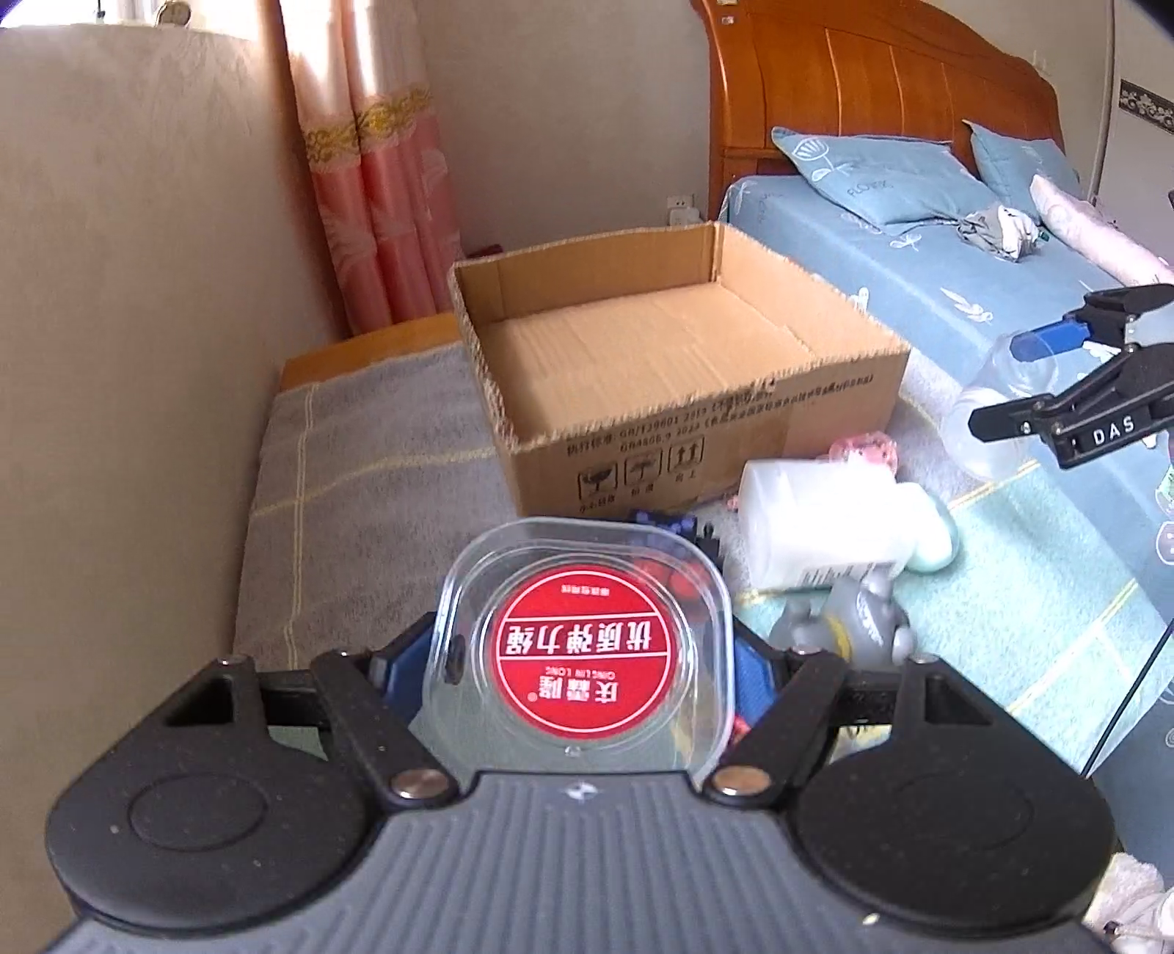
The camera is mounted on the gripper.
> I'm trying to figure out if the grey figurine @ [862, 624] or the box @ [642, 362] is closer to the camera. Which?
the grey figurine
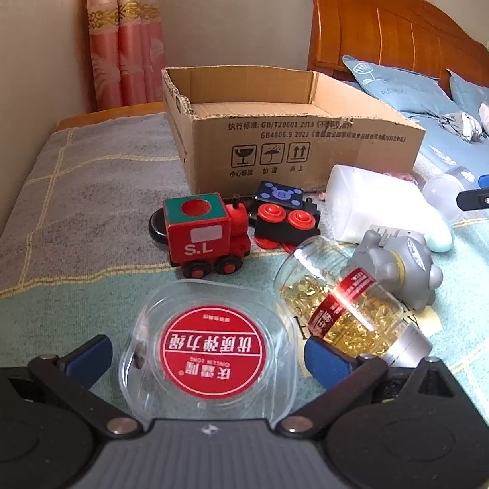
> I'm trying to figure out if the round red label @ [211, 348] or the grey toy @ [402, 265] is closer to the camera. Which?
the round red label
